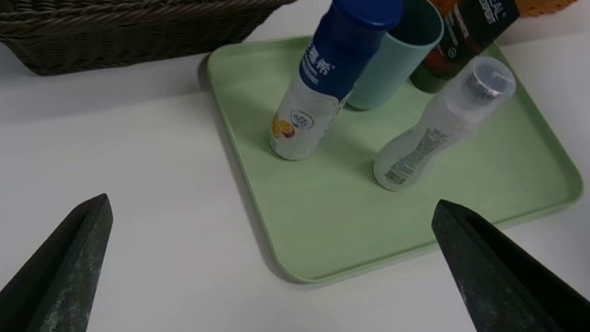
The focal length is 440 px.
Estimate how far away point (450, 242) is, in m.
0.118
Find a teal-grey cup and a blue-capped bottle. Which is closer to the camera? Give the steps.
Teal-grey cup: at (399, 54), depth ≈ 38.8 cm
Blue-capped bottle: at (325, 80), depth ≈ 32.7 cm
Compare the depths: 32.7 < 38.8
Closer: blue-capped bottle
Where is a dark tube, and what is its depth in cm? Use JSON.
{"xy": [470, 25], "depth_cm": 43.1}
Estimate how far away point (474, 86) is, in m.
0.318
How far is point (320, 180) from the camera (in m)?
0.430
